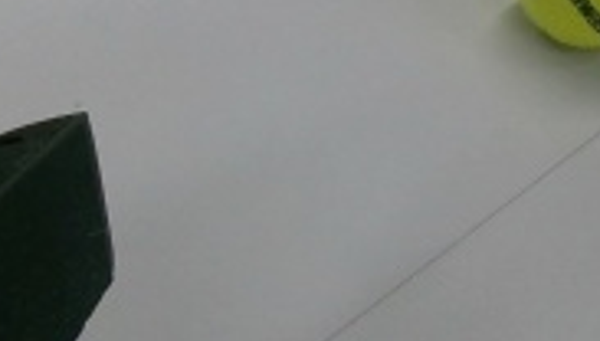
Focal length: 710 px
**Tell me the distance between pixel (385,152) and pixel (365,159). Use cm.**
0.8

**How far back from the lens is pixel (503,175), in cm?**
25.4

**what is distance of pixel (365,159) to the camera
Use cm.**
25.8

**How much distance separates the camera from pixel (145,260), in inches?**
9.0

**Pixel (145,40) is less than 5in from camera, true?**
no

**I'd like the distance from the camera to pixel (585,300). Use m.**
0.220

